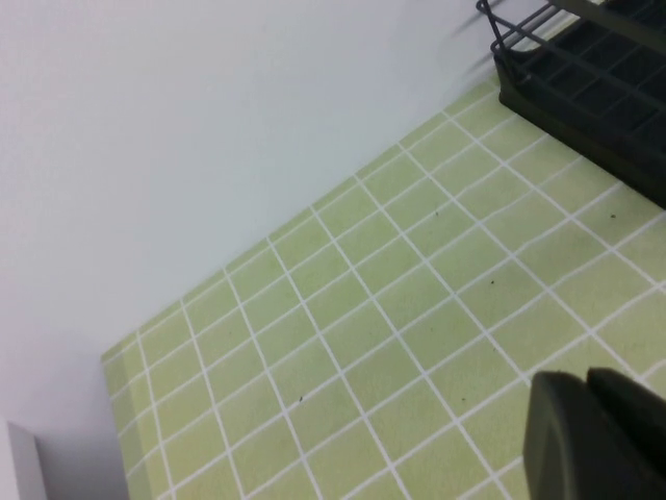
Please report the distance between the lens and the spot at (362, 277).
(a) 49cm
(b) 27cm
Answer:
(a)
Which of these two is further from the camera: the spot at (250, 432), the spot at (455, 154)?
(a) the spot at (455, 154)
(b) the spot at (250, 432)
Answer:
(a)
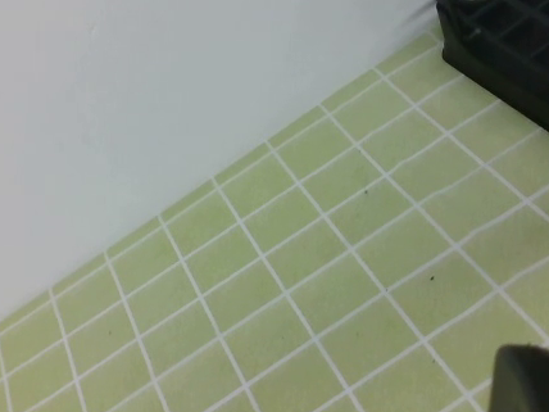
Please report the distance between the lens and the spot at (381, 397).
(a) 11cm
(b) 40cm
(c) 6cm
(d) 21cm
Answer:
(b)
Which of these two is further from the camera: the spot at (398, 275), the spot at (264, 54)?
(a) the spot at (264, 54)
(b) the spot at (398, 275)
Answer:
(a)
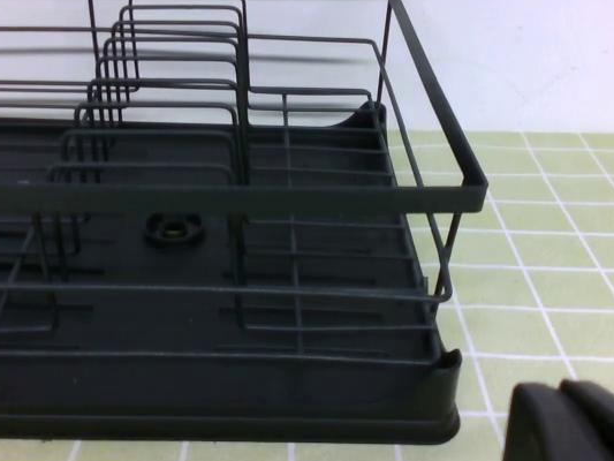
Please report the distance between the lens and the spot at (184, 244).
(a) 72cm
(b) 25cm
(c) 43cm
(d) 122cm
Answer:
(c)
Which of these two is further from the camera: the spot at (477, 280), the spot at (582, 130)?
(a) the spot at (477, 280)
(b) the spot at (582, 130)
Answer:
(b)
